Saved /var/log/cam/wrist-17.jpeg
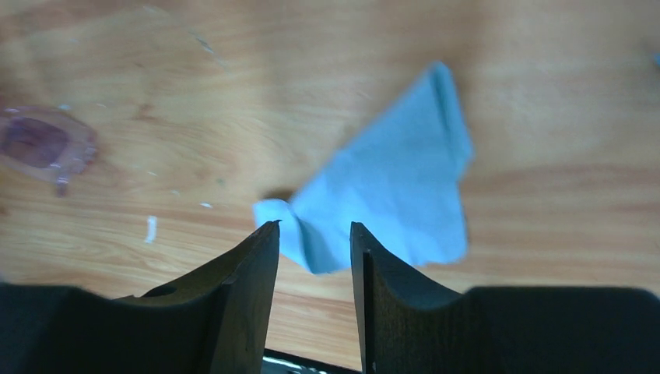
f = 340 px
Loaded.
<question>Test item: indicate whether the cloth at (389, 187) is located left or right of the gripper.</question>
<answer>right</answer>
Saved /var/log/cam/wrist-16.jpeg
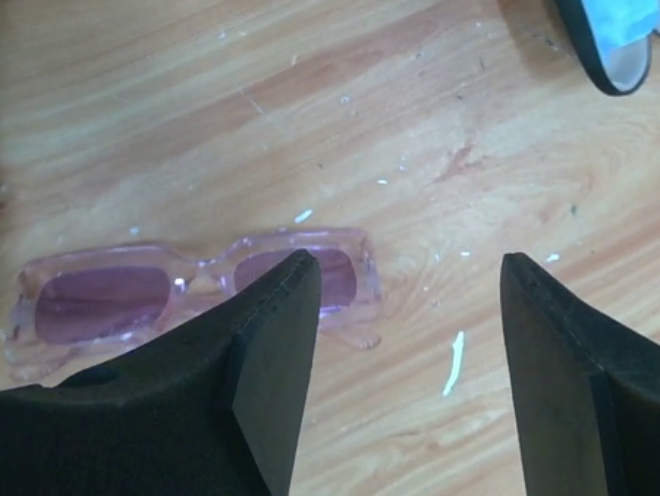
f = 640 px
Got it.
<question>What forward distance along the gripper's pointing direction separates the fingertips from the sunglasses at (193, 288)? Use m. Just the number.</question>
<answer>0.050</answer>
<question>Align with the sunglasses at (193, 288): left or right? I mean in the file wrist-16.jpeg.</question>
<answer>left</answer>
